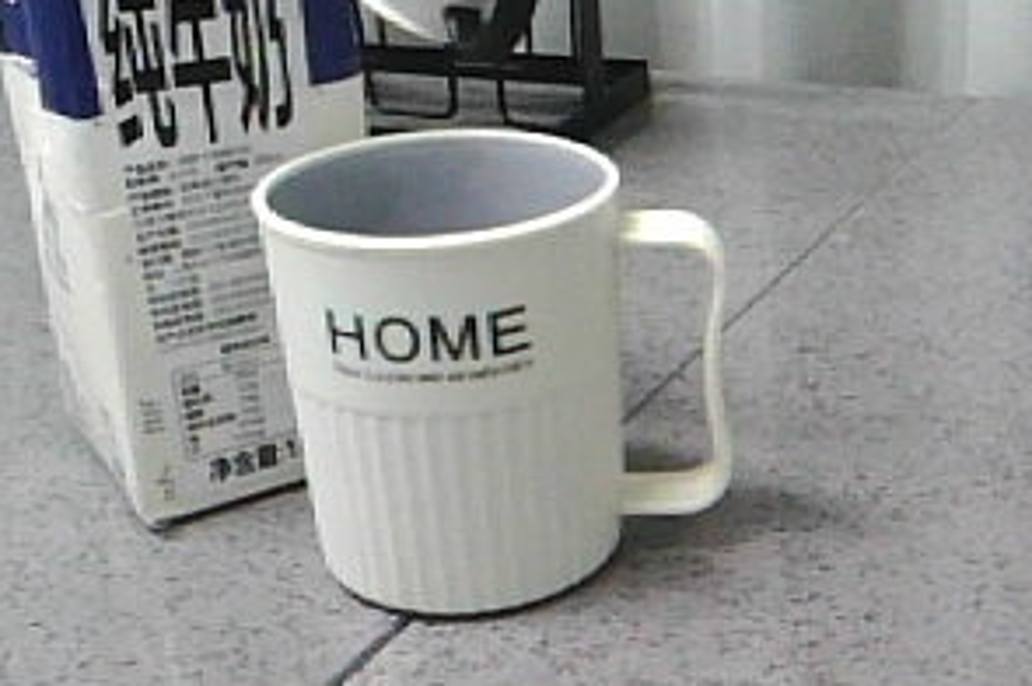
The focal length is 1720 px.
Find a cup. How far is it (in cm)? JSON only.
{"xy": [449, 264], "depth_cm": 36.1}
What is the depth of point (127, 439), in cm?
44.0
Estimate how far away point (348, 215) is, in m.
0.409
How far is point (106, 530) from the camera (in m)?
0.453
